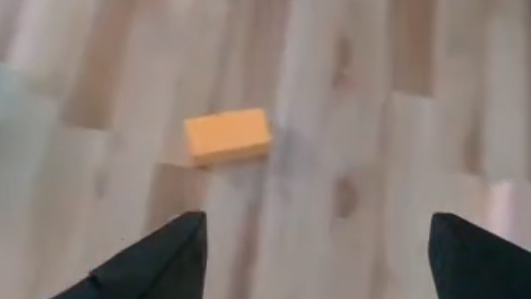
The estimated width of the orange block is four centimetres.
The physical length of the orange block comes to roughly six centimetres.
The orange block appears at a camera distance of thirty-nine centimetres.
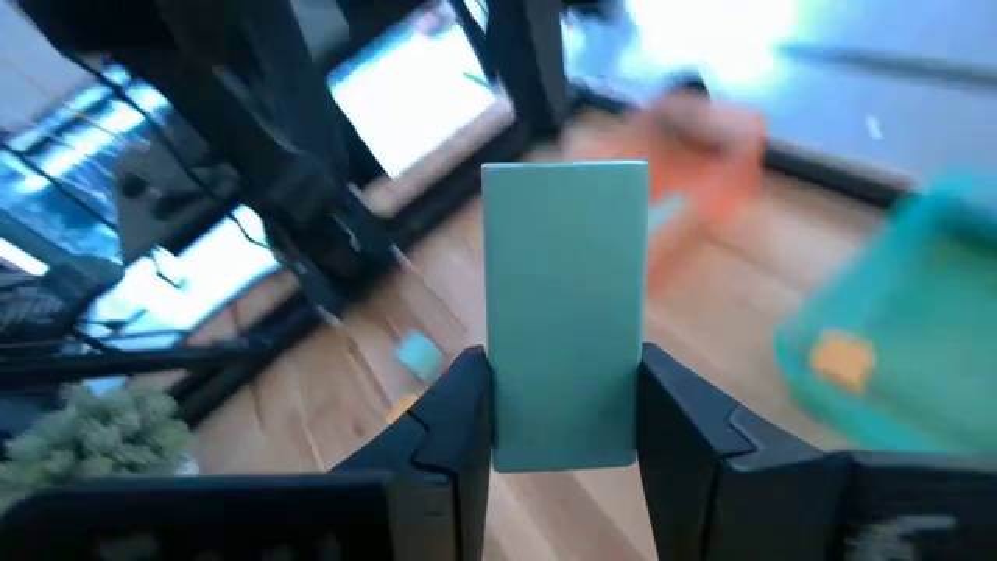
The estimated width of the teal block at pixel (564, 314) is three centimetres.
The physical length of the teal block at pixel (564, 314) comes to roughly six centimetres.
The small orange block at pixel (841, 360) appears at a camera distance of thirty-two centimetres.
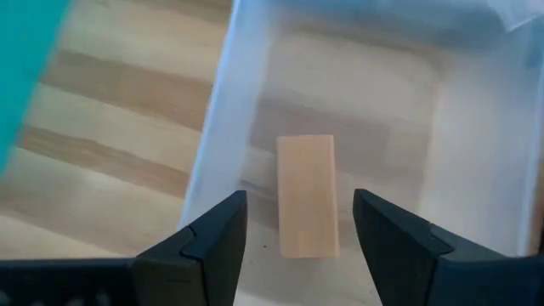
The estimated width of the light-wood bar is three centimetres.
The physical length of the light-wood bar comes to roughly six centimetres.
The light-wood bar appears at a camera distance of fourteen centimetres.
